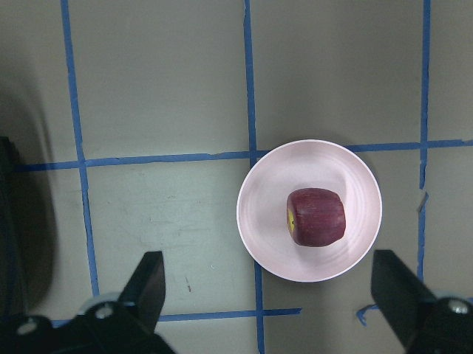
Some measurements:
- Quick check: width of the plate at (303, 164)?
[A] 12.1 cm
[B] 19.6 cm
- B
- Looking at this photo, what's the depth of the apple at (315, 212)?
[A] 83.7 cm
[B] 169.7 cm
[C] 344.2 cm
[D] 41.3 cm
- D
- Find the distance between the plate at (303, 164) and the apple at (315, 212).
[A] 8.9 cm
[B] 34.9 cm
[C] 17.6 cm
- A
